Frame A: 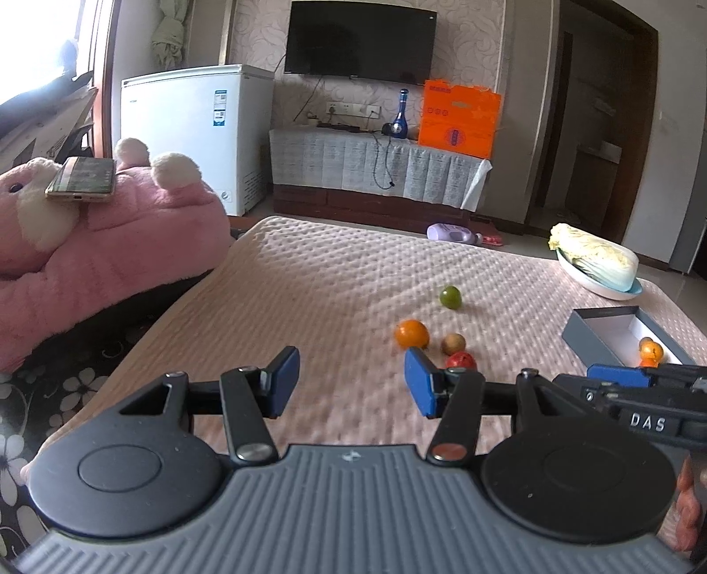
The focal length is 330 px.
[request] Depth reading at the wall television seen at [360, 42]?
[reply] Close to 1.66 meters.
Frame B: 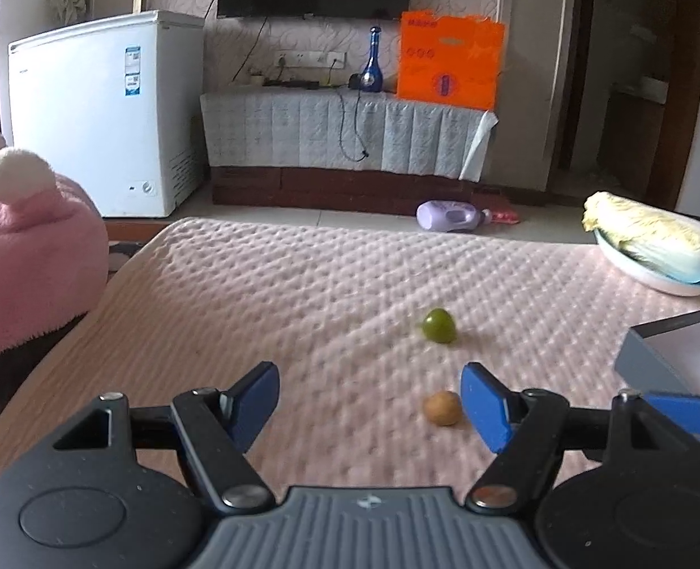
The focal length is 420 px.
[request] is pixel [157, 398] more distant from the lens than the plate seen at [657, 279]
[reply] no
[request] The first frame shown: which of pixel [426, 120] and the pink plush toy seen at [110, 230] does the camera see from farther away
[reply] My answer is pixel [426, 120].
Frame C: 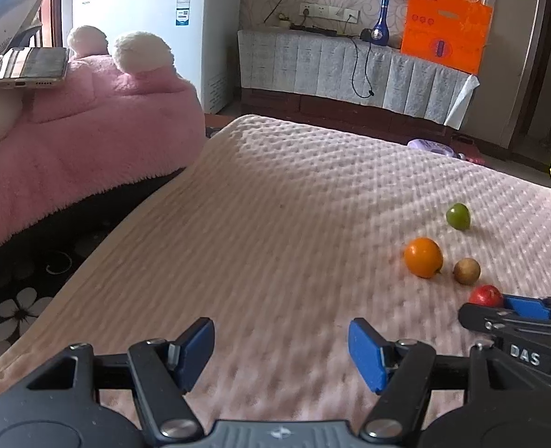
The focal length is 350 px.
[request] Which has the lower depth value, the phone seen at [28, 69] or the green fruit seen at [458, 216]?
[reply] The phone is the nearer one.
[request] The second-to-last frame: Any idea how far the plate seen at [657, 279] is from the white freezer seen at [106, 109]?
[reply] It comes to 1.79 meters.
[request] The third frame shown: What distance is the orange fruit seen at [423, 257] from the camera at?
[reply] It's 0.26 meters away.
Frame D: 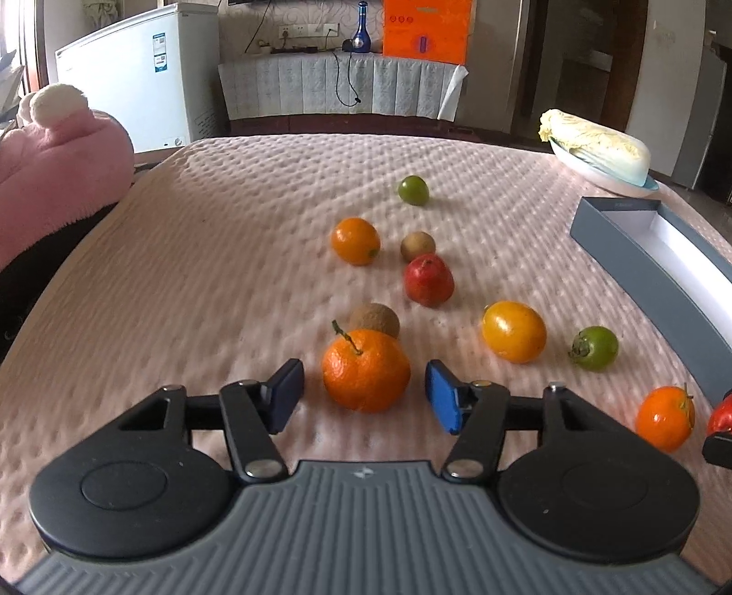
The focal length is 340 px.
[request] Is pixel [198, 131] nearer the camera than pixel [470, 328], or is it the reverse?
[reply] Pixel [470, 328] is closer to the camera.
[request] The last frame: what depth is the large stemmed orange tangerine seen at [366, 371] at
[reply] Maybe 0.14 meters.
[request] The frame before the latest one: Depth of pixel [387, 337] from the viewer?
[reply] Maybe 0.22 meters.
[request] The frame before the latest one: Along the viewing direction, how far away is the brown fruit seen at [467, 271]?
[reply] It's roughly 0.26 meters from the lens.
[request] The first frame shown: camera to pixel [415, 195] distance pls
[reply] Pixel [415, 195] sits about 1.77 meters away.
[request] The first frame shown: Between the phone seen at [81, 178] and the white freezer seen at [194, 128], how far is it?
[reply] Estimated: 1.49 meters.
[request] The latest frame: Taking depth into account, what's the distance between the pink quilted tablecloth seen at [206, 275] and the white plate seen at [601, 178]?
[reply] About 0.49 meters, straight-line.
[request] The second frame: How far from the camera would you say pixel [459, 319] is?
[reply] The camera is 0.37 meters from pixel [459, 319].
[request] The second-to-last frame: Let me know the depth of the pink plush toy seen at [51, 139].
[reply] The pink plush toy seen at [51, 139] sits about 0.23 meters away.
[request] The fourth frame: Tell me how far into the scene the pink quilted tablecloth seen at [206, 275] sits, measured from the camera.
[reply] Somewhere near 0.22 meters.
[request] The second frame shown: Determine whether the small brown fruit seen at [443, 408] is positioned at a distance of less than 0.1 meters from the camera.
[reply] no
